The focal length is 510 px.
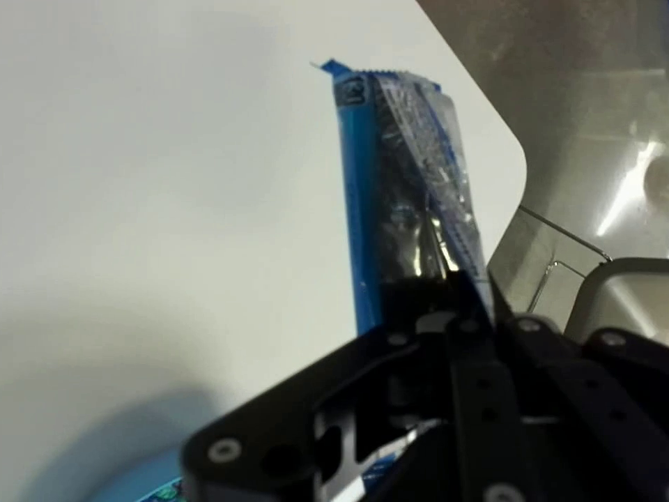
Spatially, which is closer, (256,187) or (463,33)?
(256,187)

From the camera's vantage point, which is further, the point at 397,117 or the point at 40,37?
the point at 40,37

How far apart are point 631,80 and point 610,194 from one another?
48.1cm

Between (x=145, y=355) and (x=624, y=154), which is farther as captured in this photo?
(x=624, y=154)

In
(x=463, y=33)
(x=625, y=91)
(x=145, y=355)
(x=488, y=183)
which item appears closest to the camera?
(x=145, y=355)

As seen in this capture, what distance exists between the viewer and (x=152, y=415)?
319 millimetres

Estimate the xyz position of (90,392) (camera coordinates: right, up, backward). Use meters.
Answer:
(-0.134, -0.078, -0.294)

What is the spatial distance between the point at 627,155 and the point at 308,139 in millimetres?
2305

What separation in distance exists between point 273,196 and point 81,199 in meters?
0.107

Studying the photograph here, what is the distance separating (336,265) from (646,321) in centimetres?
132.0

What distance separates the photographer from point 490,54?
5.123 ft

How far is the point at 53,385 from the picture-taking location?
0.927ft

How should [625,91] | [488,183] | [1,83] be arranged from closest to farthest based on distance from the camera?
[1,83], [488,183], [625,91]

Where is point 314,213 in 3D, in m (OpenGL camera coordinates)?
(-0.013, 0.026, -0.348)

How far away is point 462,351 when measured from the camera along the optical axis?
0.374ft

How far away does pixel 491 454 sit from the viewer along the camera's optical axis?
7.4 cm

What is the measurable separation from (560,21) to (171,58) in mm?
1818

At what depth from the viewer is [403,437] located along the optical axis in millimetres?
122

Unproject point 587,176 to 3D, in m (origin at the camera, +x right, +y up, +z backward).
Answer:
(1.042, 0.309, -2.033)

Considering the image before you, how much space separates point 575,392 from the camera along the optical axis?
0.300 feet

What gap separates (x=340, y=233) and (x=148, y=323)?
0.137m

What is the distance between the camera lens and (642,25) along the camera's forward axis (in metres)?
2.029

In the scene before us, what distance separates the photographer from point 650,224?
2459 millimetres
